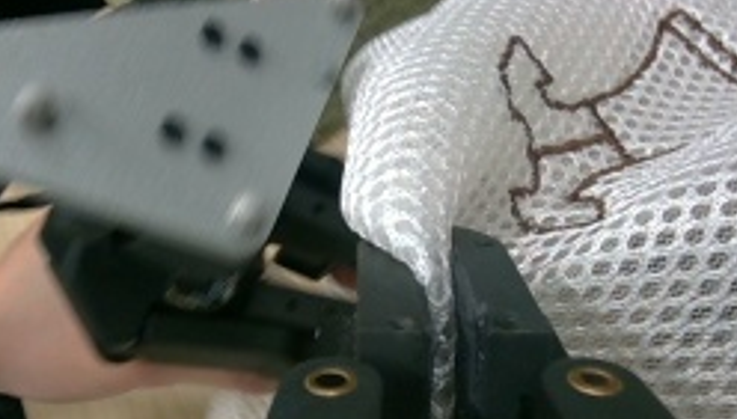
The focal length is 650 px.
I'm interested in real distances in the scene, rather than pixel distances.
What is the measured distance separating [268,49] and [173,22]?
1.6cm

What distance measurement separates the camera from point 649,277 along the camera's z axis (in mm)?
108

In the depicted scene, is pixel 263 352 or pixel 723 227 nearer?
pixel 723 227

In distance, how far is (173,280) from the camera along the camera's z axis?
0.139 m

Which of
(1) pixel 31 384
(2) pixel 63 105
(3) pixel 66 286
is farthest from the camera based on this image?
(1) pixel 31 384

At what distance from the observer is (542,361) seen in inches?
2.96

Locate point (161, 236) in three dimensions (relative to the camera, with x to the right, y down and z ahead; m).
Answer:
(-0.032, 0.004, 0.101)

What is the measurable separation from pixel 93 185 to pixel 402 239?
4.6 cm

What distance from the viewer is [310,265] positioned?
19.3 centimetres

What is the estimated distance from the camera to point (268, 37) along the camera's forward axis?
0.376ft

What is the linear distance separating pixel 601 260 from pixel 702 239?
16mm

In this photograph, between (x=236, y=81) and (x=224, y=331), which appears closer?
(x=236, y=81)

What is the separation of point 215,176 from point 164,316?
5.5cm

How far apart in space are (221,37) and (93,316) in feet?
0.223

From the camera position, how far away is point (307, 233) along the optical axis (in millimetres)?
178

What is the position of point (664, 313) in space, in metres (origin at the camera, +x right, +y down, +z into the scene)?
(0.050, 0.018, 0.109)

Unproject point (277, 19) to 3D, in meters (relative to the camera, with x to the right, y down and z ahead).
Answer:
(-0.016, -0.034, 0.116)

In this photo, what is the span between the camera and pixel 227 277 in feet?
0.474

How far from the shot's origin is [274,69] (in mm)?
114

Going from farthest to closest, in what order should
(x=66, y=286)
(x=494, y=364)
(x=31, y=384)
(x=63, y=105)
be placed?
(x=31, y=384)
(x=66, y=286)
(x=63, y=105)
(x=494, y=364)

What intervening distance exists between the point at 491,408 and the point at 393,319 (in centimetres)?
1.6

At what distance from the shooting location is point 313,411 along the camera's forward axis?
6.5cm

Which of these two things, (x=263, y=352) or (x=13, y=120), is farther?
(x=263, y=352)
